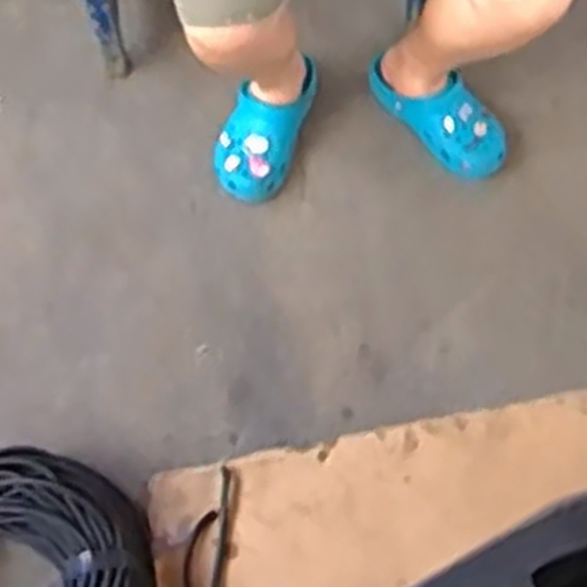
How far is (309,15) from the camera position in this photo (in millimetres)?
2022

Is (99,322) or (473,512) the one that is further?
(99,322)

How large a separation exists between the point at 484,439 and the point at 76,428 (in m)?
0.612

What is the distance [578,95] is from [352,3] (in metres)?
0.457

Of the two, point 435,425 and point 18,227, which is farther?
point 18,227

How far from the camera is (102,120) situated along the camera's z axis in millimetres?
1907

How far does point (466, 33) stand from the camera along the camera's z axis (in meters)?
1.529

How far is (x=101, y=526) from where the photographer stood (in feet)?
4.557

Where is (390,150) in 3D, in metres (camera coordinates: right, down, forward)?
(0.170, -0.250, 1.832)

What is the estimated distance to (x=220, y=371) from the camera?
1637 millimetres

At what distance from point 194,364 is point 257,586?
14.21 inches

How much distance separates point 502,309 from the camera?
1.696m

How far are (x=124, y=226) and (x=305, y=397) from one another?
0.450 metres

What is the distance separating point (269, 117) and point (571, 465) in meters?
0.774

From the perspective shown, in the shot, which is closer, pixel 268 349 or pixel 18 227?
pixel 268 349

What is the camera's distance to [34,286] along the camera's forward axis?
69.18 inches

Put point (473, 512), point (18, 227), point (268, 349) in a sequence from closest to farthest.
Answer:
point (473, 512) → point (268, 349) → point (18, 227)

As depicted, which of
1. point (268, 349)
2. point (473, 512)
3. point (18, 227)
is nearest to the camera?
point (473, 512)

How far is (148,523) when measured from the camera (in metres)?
1.508

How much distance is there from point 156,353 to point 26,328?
0.219 meters

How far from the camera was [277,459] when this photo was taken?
5.105 feet

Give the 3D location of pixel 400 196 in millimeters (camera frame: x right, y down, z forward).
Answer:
(183, -166, 1790)

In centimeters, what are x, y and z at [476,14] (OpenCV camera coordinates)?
(25.4, -38.8, 145.3)
